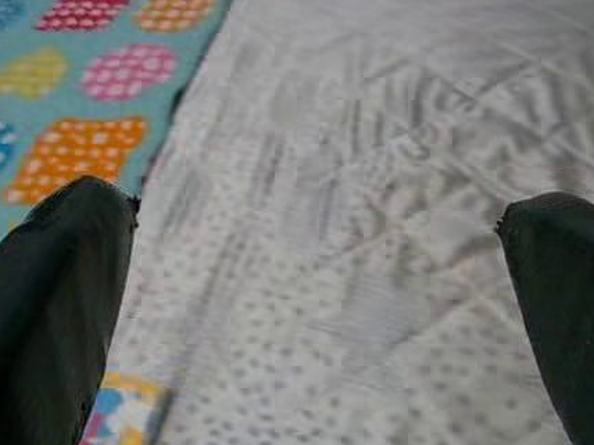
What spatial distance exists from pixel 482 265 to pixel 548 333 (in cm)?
41.9

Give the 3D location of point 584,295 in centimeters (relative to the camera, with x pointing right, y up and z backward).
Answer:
(4.0, -1.0, -8.0)

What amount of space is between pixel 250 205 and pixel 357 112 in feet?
0.573

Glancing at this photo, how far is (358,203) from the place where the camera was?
55.4cm

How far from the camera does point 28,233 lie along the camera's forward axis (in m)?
0.074

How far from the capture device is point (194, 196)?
1.916 ft

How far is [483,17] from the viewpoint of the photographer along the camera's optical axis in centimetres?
73.8

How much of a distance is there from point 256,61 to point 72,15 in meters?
0.350

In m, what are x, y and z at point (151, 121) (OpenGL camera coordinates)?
(-0.175, 0.122, -0.670)

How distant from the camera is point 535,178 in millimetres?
549

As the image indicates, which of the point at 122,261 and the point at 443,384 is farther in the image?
the point at 443,384

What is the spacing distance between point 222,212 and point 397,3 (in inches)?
16.96

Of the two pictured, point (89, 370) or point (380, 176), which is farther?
point (380, 176)

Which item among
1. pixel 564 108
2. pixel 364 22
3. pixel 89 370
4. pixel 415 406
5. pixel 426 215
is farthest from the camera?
pixel 364 22

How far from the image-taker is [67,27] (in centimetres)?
84.3

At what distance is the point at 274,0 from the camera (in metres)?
0.828

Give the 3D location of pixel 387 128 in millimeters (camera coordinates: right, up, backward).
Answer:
(99, 103, -618)

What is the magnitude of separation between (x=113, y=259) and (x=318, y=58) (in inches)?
26.35

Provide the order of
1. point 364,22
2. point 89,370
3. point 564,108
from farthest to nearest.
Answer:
point 364,22
point 564,108
point 89,370

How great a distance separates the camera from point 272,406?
43.4cm

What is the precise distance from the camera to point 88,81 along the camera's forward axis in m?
0.742

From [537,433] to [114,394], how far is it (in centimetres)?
30.9

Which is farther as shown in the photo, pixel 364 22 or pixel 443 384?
pixel 364 22
